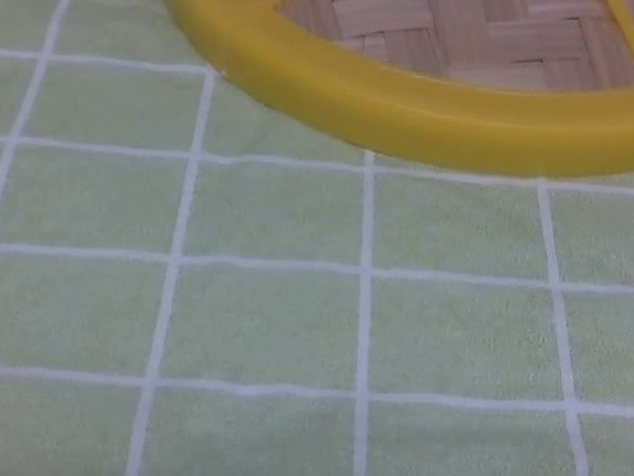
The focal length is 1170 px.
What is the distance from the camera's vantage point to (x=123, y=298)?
27.7cm

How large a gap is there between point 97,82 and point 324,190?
3.03 inches

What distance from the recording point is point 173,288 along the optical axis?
11.04 inches

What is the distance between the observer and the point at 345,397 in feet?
0.851

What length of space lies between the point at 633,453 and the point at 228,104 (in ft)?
0.497

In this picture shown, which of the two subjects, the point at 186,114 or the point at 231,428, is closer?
the point at 231,428

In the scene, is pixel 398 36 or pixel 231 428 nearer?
pixel 231 428

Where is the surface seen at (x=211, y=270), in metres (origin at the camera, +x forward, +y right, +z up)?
(0.286, -0.025, -0.008)

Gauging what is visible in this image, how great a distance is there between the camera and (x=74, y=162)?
0.313 metres

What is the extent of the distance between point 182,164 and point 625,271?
0.392ft

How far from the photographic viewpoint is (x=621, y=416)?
0.852 ft

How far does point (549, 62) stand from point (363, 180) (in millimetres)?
63

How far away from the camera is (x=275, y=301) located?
28.0 cm

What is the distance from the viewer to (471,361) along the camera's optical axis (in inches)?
10.61

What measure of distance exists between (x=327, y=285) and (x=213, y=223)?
1.39 inches

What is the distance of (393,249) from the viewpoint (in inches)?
11.62

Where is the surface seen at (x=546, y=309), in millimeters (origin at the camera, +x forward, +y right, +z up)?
(283, 56, -17)

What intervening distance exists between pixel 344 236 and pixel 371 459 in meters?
0.070

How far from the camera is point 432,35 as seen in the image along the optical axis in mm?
332

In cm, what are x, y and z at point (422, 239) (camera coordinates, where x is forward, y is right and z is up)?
(29.9, 2.7, 0.0)
